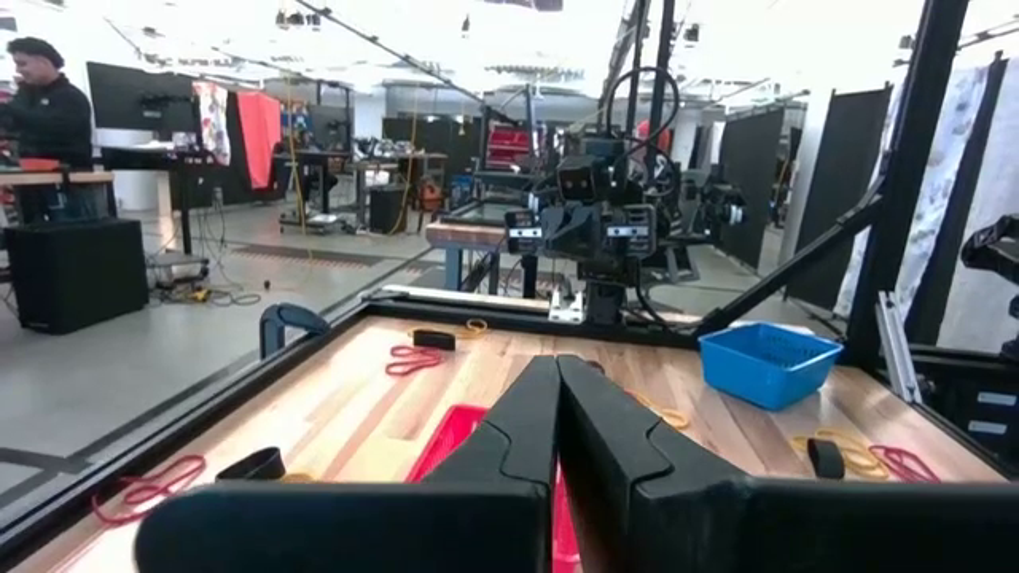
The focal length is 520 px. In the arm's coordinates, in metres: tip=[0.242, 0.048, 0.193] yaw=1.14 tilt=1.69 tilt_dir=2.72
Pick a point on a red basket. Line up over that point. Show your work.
Red basket: at (449, 432)
Going straight down, the gripper lands: below the picture
Error right in the picture ≈ -0.053 m
Error up in the picture ≈ 0.259 m
Picture right, in the arm's axes = (cos(yaw), sin(yaw)) = (cos(1.14), sin(1.14)) = (0.418, 0.909)
Picture up, in the arm's axes = (-sin(yaw), cos(yaw)) = (-0.909, 0.418)
Move = error right * picture right + error up * picture up = -0.053 * (0.418, 0.909) + 0.259 * (-0.909, 0.418) = (-0.258, 0.060) m
Target = tip + move = (0.242, 0.048) + (-0.258, 0.060) = (-0.016, 0.108) m
Length of the move = sqrt((-0.258)^2 + 0.060^2) = 0.265 m
Lined up already (within 0.02 m)? 0.265 >= 0.02, so no
